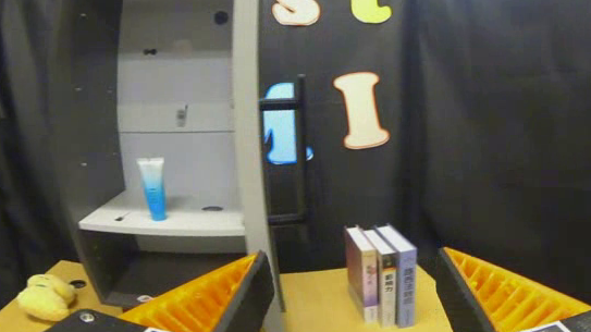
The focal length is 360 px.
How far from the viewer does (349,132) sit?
1.347 metres

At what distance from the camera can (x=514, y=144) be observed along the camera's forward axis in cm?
97.1

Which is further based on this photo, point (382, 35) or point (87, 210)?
point (382, 35)

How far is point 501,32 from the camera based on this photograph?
0.971 metres

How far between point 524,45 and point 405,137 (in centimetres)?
62.2

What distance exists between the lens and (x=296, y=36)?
1.322m

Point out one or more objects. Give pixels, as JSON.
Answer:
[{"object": "grey cabinet", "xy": [94, 113]}, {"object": "yellow soft toy", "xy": [47, 296]}, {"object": "blue-and-white tube", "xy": [152, 187]}]

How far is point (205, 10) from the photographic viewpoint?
2.778 ft

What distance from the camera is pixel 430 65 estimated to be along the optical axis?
130.1cm

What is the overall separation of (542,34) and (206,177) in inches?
43.05

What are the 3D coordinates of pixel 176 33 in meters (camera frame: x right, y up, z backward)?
(-0.329, 0.382, -0.849)

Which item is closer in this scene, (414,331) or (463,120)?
(414,331)

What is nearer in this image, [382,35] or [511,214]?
[511,214]

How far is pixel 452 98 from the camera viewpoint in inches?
47.62

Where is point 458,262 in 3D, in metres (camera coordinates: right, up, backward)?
(0.063, -0.047, -0.129)

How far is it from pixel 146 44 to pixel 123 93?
0.523 ft

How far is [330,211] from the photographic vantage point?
1350 mm

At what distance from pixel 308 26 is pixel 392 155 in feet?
2.236
